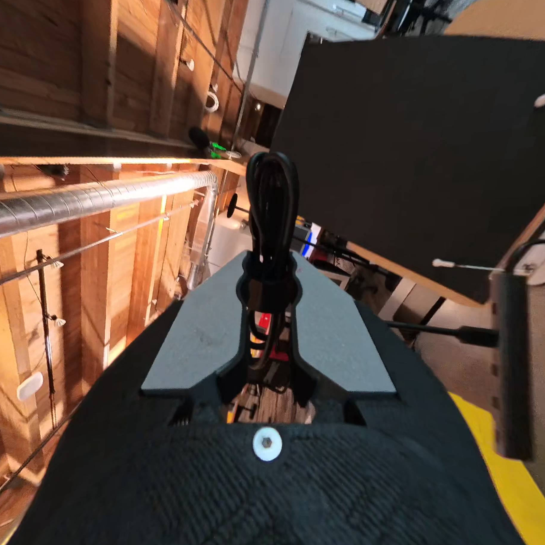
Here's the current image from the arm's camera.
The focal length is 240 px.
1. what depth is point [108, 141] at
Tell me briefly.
Somewhere near 7.1 feet.
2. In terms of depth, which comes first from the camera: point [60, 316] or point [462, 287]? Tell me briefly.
Closer: point [462, 287]
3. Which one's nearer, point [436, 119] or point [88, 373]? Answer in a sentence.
Point [436, 119] is nearer the lens.
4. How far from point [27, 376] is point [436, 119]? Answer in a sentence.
I'd say 12.6 feet.
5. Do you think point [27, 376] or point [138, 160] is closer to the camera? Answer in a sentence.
Point [138, 160] is nearer.
